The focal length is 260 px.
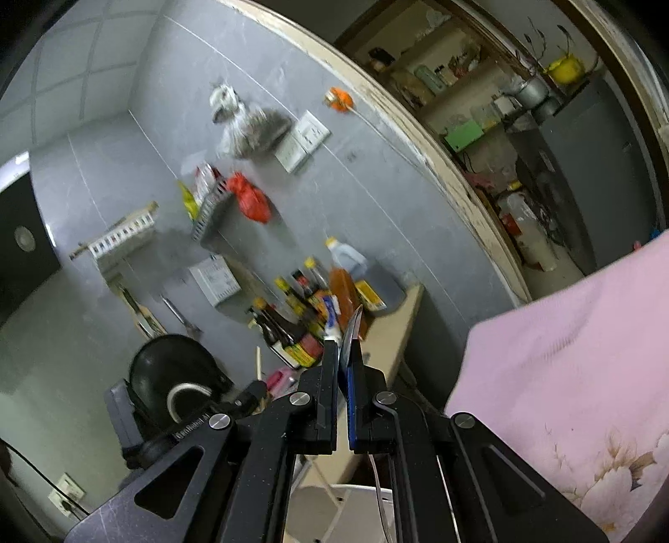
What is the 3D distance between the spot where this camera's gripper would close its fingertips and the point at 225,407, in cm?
12.4

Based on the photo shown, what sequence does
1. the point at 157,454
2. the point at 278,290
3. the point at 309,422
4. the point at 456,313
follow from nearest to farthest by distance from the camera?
the point at 309,422, the point at 157,454, the point at 456,313, the point at 278,290

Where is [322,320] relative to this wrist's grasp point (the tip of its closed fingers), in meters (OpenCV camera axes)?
(-0.045, 0.085, 0.679)

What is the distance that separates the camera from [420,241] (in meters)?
0.61

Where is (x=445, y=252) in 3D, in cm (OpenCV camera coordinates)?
(27.1, -7.3, 59.8)

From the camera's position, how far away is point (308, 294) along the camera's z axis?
2.646 feet

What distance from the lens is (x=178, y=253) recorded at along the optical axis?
790 millimetres

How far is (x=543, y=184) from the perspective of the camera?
34.37 inches

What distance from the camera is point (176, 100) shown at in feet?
2.15

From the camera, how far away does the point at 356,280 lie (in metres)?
0.65

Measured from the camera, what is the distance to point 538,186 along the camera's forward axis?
3.188 feet

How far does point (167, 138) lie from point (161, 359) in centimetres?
87.4

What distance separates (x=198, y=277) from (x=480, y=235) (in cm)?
84.2

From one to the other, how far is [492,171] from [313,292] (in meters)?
1.46

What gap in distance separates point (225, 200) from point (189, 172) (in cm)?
28.9

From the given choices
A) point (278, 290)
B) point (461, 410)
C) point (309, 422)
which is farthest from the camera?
point (278, 290)

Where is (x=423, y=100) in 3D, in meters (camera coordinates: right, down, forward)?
(0.577, -1.208, 1.321)

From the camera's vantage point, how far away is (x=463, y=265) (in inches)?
23.36

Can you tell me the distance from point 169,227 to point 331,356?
96.0 centimetres

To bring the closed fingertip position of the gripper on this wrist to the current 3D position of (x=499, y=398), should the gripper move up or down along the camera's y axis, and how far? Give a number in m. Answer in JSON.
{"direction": "down", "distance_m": 0.099}

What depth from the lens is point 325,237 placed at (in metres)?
0.73

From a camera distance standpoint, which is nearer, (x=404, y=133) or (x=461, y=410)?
(x=461, y=410)

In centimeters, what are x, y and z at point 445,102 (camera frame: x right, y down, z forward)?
(74.0, -121.5, 130.5)

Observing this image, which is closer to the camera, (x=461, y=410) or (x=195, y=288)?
(x=461, y=410)

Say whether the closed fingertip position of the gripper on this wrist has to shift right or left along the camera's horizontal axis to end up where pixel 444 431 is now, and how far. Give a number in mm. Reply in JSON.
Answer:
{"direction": "right", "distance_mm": 33}

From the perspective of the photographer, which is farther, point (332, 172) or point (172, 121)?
point (172, 121)

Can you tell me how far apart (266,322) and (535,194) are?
1516 mm
